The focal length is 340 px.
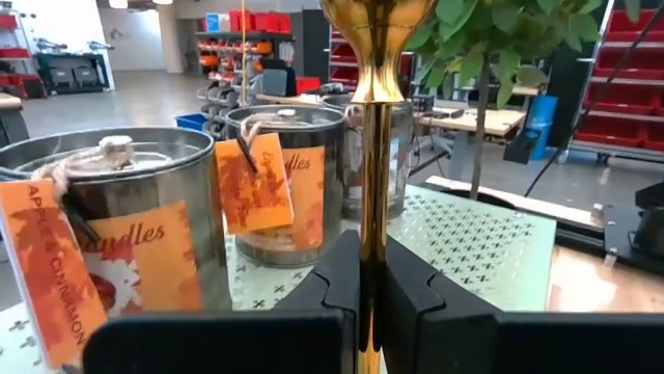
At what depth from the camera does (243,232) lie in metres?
0.184

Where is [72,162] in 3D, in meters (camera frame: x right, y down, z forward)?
(-0.087, -0.009, 0.110)

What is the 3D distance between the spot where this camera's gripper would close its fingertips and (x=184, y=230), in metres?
0.070

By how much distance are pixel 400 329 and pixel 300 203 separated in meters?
0.134

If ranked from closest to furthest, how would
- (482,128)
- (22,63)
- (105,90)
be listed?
1. (482,128)
2. (22,63)
3. (105,90)

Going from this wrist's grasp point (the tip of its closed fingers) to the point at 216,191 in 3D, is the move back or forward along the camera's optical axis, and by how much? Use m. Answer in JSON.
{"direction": "forward", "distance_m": 0.036}

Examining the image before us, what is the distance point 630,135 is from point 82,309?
14.969 ft

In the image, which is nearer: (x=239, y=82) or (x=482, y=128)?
(x=482, y=128)

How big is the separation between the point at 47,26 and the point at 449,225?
6.302 m

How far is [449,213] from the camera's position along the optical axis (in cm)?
29.2

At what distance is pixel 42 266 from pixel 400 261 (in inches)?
3.79

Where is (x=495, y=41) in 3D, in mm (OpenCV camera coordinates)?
(147, -136, 304)

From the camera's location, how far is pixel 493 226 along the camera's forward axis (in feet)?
0.888

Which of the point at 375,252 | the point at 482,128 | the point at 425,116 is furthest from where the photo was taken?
the point at 425,116

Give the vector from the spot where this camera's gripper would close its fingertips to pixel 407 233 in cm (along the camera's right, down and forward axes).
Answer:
(4.6, 1.4, 15.0)

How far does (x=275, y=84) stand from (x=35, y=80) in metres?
4.266

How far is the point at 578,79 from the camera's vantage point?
10.887ft

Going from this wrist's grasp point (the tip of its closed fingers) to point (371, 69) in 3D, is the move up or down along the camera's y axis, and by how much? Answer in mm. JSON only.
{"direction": "up", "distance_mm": 46}

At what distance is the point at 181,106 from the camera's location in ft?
14.598

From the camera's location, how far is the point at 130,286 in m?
0.119

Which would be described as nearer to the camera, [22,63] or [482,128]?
[482,128]

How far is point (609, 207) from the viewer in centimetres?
61.2

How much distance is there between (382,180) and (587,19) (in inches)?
12.40

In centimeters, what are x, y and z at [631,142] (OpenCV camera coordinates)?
(304.6, -48.5, 341.1)

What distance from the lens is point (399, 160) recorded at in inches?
10.40

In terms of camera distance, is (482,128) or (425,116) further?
(425,116)

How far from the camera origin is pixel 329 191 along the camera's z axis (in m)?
0.209
